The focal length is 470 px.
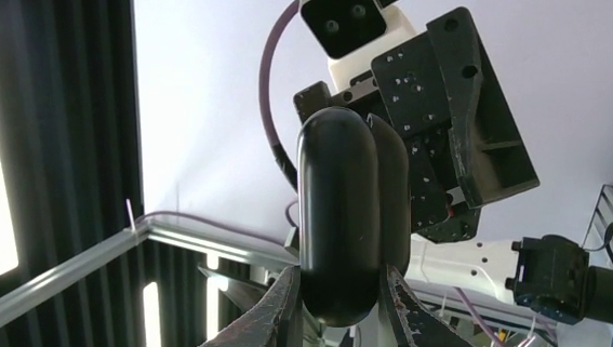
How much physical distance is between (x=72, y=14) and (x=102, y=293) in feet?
4.97

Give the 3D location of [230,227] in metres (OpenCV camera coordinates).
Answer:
(-0.165, 0.121, 1.057)

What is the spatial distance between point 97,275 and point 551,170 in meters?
2.66

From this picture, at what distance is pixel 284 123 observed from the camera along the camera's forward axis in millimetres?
929

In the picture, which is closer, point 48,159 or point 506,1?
point 506,1

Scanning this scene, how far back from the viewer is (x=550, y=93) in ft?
2.41

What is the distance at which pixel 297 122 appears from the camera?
0.92m

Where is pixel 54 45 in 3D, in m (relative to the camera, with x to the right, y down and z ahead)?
(-1.103, -0.558, 2.231)

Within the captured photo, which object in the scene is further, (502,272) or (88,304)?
(88,304)

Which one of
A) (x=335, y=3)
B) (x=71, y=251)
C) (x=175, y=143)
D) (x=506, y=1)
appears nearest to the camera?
(x=335, y=3)

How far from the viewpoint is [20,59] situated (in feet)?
6.86

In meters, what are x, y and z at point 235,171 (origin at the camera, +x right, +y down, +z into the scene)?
(-0.146, -0.003, 1.005)

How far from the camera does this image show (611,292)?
47.8cm

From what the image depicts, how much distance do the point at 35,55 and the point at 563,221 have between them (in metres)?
2.19

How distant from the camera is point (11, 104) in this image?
208.5cm

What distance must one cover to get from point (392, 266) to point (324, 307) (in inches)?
0.92

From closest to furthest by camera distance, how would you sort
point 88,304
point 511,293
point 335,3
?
point 335,3 < point 511,293 < point 88,304

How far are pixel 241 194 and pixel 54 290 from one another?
389mm

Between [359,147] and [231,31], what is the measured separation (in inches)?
32.87

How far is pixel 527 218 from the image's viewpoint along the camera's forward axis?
0.81m

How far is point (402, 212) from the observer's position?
148mm

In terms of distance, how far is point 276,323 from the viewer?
94 millimetres

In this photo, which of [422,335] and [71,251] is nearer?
[422,335]
